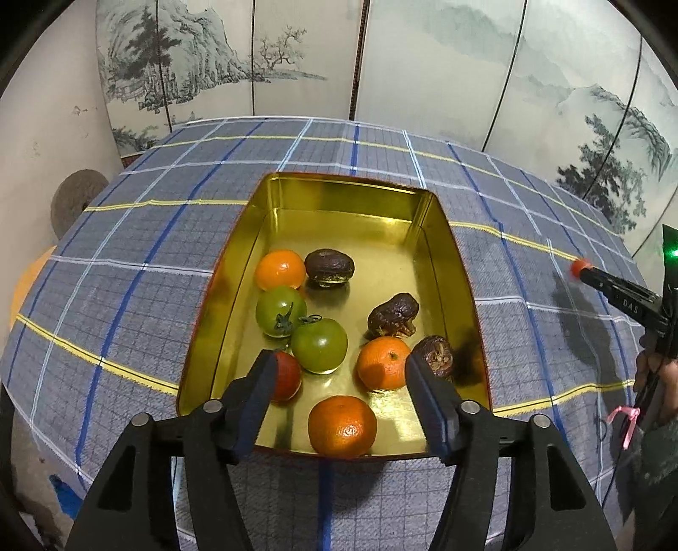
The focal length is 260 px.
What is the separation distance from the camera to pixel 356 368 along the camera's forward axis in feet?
0.590

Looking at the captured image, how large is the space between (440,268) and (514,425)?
0.177 m

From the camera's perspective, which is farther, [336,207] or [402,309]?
[336,207]

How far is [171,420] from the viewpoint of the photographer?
0.217 feet

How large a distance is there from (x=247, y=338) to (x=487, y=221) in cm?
32.9

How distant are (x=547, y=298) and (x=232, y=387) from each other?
13.03 inches

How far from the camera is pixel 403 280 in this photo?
232 mm

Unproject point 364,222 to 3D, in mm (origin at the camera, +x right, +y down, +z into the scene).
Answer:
(26, -69, 274)

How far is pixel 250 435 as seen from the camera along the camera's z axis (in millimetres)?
71

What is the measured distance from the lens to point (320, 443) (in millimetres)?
123

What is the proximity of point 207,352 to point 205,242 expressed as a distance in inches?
5.48

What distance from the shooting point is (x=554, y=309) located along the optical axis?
23.0 cm

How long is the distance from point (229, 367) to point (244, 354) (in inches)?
0.58

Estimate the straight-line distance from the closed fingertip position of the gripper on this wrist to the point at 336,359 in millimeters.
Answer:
33

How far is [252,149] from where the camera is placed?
37.6 centimetres

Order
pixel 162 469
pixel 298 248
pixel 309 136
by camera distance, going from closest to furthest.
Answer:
1. pixel 162 469
2. pixel 298 248
3. pixel 309 136

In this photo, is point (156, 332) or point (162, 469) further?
point (156, 332)

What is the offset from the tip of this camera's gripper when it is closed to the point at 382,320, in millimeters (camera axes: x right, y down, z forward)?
(29, -12, 40)

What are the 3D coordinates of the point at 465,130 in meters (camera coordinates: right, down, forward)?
(0.444, -0.551, 0.723)

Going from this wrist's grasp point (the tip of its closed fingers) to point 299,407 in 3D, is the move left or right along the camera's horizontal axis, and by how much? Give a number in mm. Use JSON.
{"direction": "left", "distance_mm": 26}

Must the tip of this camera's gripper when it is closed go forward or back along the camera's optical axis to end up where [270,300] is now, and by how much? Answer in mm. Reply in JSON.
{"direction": "forward", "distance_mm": 37}

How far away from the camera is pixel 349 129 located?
0.464 meters

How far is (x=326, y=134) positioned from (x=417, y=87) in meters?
0.499

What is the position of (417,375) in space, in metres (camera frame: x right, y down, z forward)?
(0.030, 0.034, 0.092)

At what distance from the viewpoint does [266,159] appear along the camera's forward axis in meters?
0.355

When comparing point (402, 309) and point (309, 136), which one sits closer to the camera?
point (402, 309)

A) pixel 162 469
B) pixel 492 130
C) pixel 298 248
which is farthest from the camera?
pixel 492 130
